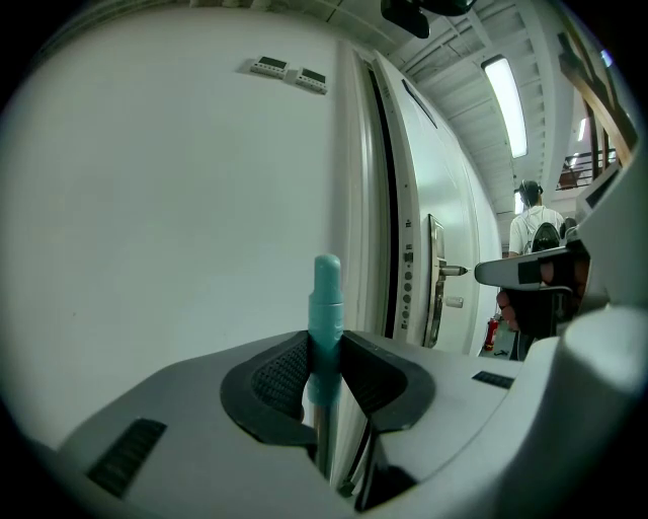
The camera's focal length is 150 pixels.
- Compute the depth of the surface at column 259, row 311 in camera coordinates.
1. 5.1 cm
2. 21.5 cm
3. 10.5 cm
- 2.
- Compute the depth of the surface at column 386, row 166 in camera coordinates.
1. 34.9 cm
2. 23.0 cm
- 1.
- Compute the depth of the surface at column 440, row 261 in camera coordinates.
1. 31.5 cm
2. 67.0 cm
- 1.
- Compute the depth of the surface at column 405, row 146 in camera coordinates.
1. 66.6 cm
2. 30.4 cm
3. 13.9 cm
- 2.
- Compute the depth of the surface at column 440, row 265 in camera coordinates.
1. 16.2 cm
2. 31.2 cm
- 2.
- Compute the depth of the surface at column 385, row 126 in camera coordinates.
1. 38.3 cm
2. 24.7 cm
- 1.
